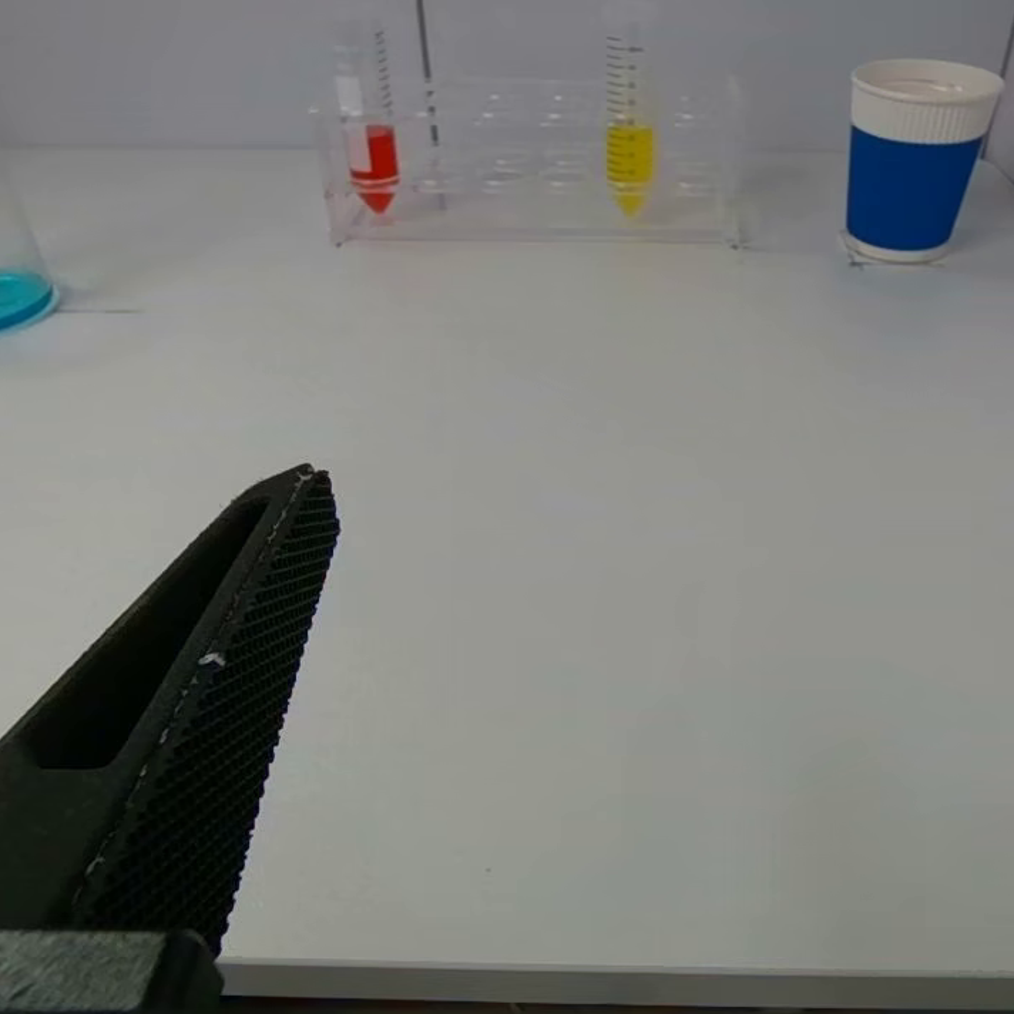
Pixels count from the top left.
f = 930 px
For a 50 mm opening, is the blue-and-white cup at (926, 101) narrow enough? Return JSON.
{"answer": false}

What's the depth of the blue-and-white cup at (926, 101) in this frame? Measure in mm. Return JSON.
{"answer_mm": 455}

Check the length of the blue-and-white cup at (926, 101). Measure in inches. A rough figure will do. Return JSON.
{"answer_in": 4}

